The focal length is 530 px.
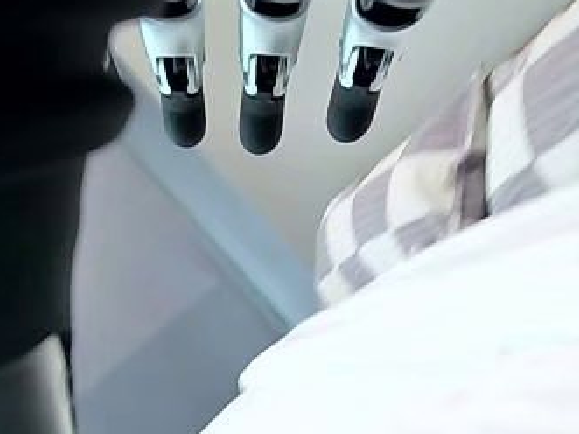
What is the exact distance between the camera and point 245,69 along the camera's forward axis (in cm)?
17.9

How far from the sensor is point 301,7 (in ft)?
0.51

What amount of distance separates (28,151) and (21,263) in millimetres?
13

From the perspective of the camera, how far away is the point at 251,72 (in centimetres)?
17.7

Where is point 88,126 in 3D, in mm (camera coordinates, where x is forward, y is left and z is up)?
(59, 23, 10)

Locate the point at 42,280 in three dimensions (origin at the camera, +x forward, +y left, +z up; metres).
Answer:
(0.060, 0.029, -0.008)

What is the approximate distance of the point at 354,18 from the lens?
0.14 metres

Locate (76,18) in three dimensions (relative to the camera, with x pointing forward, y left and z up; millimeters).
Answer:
(55, 22, 21)

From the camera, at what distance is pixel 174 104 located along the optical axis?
0.18m

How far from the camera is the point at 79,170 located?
6.3cm

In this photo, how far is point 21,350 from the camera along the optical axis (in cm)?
5.9

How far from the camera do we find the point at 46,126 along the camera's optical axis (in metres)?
0.05

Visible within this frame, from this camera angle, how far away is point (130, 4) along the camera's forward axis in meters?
0.07
